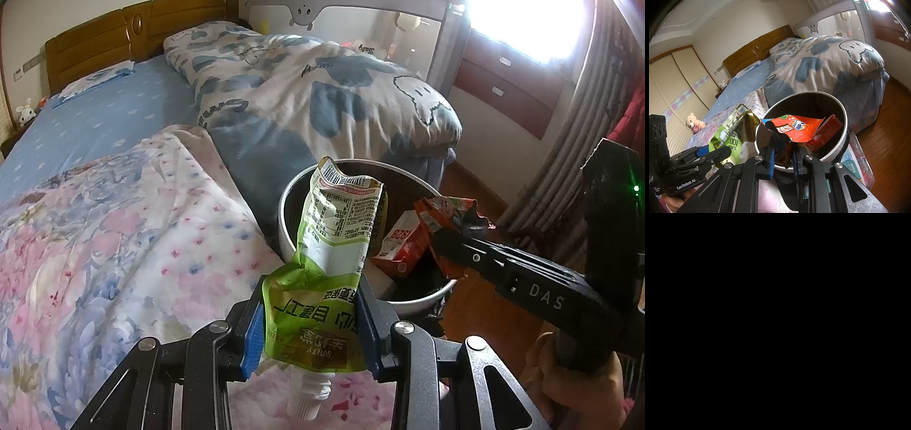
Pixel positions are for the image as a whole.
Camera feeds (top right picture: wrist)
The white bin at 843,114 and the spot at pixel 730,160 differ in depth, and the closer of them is the spot at pixel 730,160.
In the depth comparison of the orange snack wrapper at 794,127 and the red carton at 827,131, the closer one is the orange snack wrapper.
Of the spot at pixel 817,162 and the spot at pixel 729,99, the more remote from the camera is the spot at pixel 729,99.
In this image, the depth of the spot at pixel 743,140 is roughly 0.156 m.
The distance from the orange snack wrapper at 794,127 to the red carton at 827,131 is 0.117 m.
